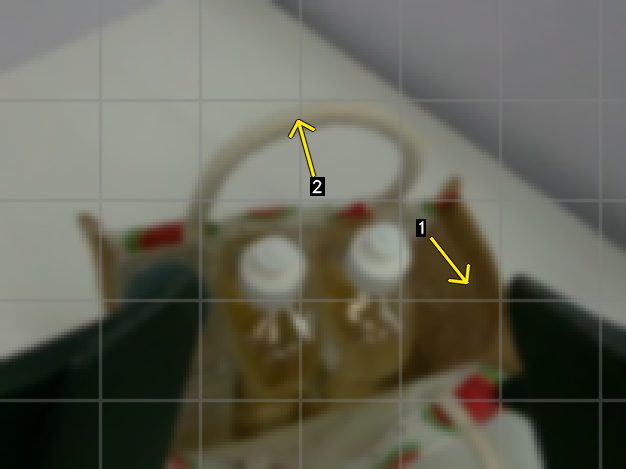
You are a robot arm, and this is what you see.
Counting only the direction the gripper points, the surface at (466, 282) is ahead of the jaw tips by 10.2 centimeters.
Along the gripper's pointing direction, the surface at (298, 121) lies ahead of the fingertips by 7.1 centimeters.
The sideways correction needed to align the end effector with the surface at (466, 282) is 7.3 centimeters to the right.
